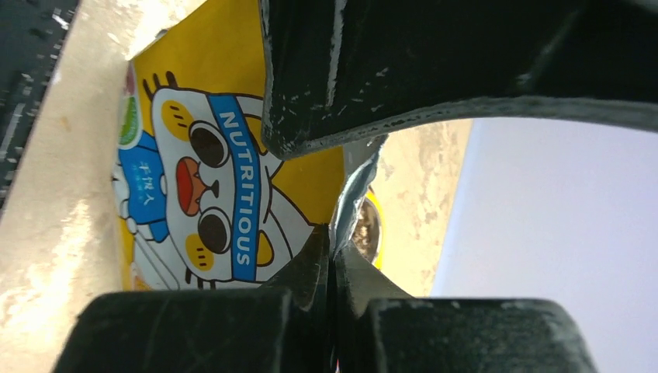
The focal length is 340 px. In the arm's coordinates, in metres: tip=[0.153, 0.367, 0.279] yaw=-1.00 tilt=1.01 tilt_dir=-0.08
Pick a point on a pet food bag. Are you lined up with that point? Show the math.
Pet food bag: at (223, 207)
Spot straight below the gripper: (285, 238)
Gap right in the image ≈ -0.015 m
Gap up in the image ≈ 0.014 m
Image right, in the arm's axes = (cos(yaw), sin(yaw)) = (cos(-1.00), sin(-1.00)) = (0.540, -0.841)
Image up, in the arm's axes = (-sin(yaw), cos(yaw)) = (0.841, 0.540)
Move = gap right × image right + gap up × image up = -0.015 × (0.540, -0.841) + 0.014 × (0.841, 0.540) = (0.004, 0.020) m
New position = tip + move = (0.153, 0.367) + (0.004, 0.020) = (0.157, 0.387) m
Length of the move = √(0.004² + 0.020²) = 0.02040 m
Lined up (within 0.02 m)? 0.02040 ≥ 0.02, so no
